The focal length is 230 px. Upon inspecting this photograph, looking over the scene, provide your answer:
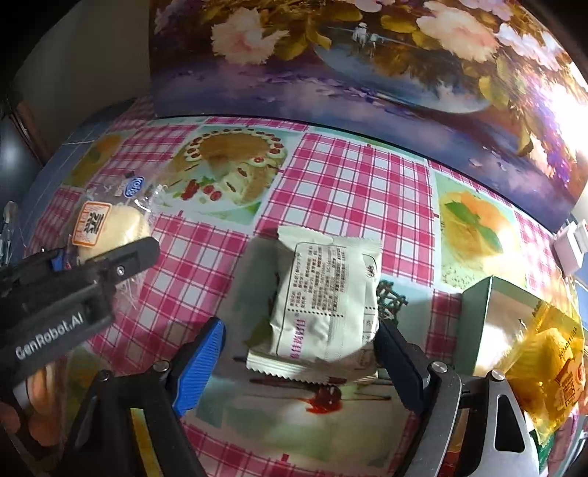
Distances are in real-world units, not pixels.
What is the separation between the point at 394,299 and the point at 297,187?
10.3 centimetres

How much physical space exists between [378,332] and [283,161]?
0.481ft

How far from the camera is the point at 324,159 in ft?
0.574

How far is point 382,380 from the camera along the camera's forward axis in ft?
0.349

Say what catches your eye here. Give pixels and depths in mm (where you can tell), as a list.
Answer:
- green open box [478, 305]: 99 mm
- white snack packet [327, 301]: 107 mm
- white plug [573, 246]

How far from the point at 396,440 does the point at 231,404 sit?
0.097 meters

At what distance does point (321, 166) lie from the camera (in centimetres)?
17.2

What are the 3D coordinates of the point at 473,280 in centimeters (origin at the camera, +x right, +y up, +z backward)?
(13.0, -1.6, -13.0)

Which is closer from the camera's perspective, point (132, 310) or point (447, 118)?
point (132, 310)

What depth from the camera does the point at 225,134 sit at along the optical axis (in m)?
0.194

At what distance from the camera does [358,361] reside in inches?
3.80

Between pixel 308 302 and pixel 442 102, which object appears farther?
pixel 442 102

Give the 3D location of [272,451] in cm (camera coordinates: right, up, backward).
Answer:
(-1.4, -10.5, -8.9)

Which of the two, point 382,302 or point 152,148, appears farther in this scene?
point 152,148

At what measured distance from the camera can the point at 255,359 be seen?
100mm

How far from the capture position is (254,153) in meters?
0.180

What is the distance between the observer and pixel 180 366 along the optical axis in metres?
0.070

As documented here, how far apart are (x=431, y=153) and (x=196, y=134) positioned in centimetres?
24.4
